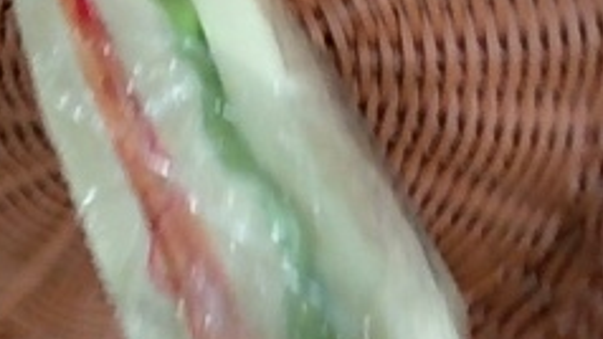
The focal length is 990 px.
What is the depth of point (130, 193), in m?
0.189
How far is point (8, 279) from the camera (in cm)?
27.9
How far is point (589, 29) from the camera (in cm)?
23.1
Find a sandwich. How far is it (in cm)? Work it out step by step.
Position in the image: (277, 284)
Edge pixels: (112, 301), (402, 201)
Apparent size = sqrt((402 - 112)^2 + (301 - 201)^2) = 307 px
True size: about 6.1 cm
Depth = focal length * true size / apparent size = 990 * 6.1 / 307 = 19.7 cm
